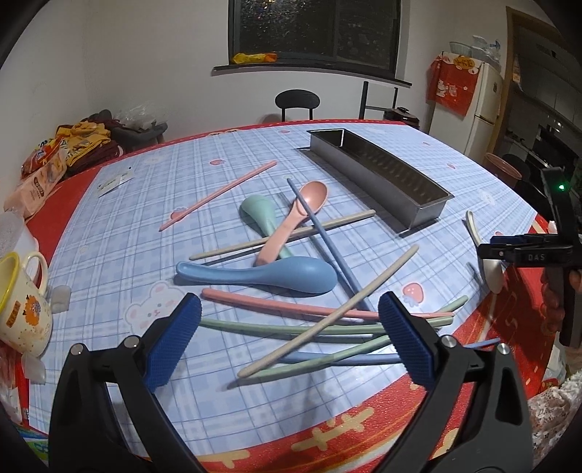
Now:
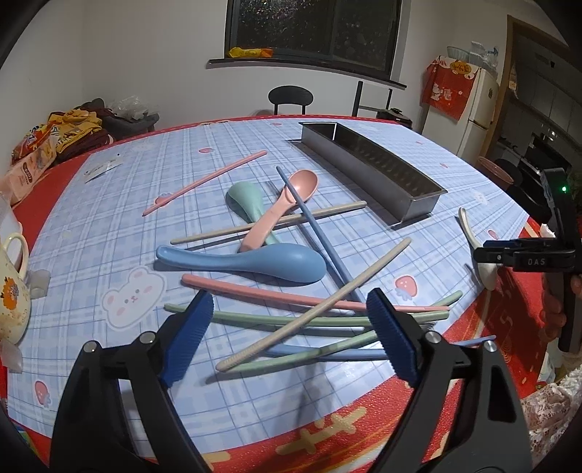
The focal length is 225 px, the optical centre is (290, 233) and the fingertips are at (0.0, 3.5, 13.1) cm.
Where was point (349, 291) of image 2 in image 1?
[359, 300]
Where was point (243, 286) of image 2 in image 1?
[259, 299]
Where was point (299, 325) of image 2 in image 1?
[313, 333]
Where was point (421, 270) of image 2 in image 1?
[428, 276]
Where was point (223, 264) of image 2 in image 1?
[240, 277]
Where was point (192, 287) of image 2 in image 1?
[212, 301]
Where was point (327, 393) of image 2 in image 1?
[338, 395]
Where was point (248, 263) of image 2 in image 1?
[263, 276]
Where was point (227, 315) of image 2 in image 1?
[245, 326]
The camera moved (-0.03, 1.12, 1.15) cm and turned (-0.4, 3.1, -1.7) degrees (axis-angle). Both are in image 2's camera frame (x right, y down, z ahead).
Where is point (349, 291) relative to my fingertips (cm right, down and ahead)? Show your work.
Same point in image 1: (359, 300)
Lens distortion: small
Without the rotation = (359, 300) rotated by (0.4, -3.1, 1.7) degrees = (344, 299)
Disparity in y = 299 - 291 = 8 px, too small to triangulate
Depth by eye ≈ 16.1 cm
Right of the camera ≈ 4.4 cm
Down from the camera ≈ 4.4 cm
From the fingertips = (right, down, depth) - fingertips = (4.4, 4.4, 16.1) - (0.0, 3.5, 13.1) = (4.4, 0.9, 3.0) cm
Would the fingertips close on that exact spot? no
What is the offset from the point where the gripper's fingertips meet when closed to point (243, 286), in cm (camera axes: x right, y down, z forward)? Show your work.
Same point in image 1: (259, 299)
Lens distortion: small
Without the rotation = (259, 299) rotated by (0.4, -3.1, 1.7) degrees = (245, 297)
Disparity in y = 297 - 286 = 11 px
Pixels from centre = 297 - 233 = 64 px
Depth = (focal length * move down - pixels from centre * move ahead) / disparity = (225 * 1.12 - 64 * 1.15) / 11 = (252 - 73.6) / 11 = 178.4 / 11 = 16.2 cm
Right of the camera ≈ -3.5 cm
Down from the camera ≈ 4.0 cm
From the fingertips = (right, down, depth) - fingertips = (-3.5, 4.0, 16.2) - (0.0, 3.5, 13.1) = (-3.5, 0.5, 3.1) cm
Would the fingertips close on that exact spot? no
